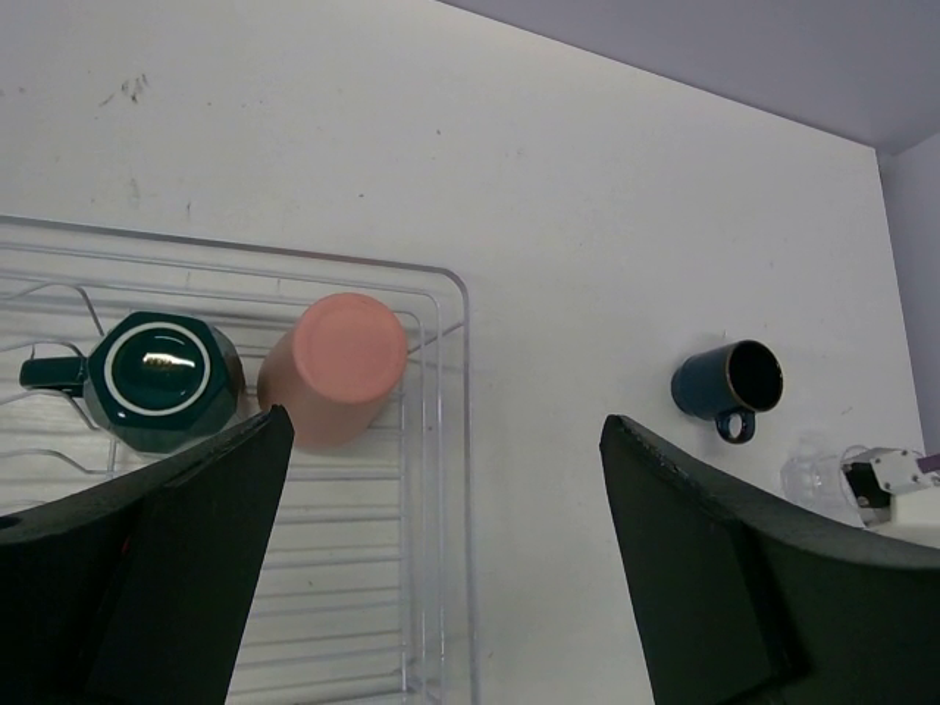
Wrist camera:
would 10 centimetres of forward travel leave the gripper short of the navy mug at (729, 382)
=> yep
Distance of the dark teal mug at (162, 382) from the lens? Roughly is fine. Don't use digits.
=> twenty-eight centimetres
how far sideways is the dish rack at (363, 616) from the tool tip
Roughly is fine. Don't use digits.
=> seven centimetres left
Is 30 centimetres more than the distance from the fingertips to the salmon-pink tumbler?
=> yep
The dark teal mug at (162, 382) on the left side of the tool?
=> yep
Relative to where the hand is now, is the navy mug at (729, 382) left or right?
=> right
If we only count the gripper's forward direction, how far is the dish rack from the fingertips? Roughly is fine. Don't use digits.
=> four centimetres
